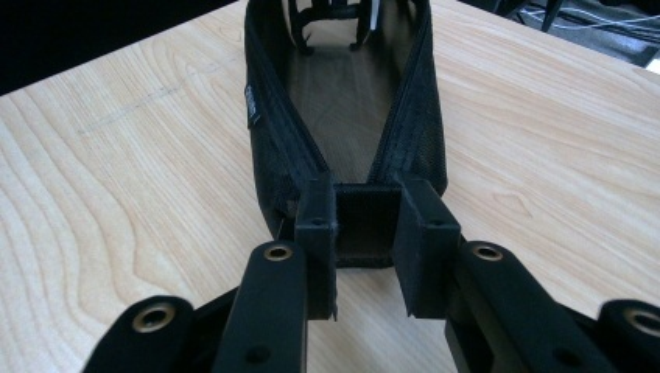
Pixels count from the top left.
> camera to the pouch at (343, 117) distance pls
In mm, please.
226 mm
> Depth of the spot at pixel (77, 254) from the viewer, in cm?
16.7 cm
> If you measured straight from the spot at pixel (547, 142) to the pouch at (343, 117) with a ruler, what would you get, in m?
0.131 m
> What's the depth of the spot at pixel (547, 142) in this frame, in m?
0.214 m
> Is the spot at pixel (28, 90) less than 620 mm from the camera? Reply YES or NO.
YES
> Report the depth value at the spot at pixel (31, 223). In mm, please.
179 mm
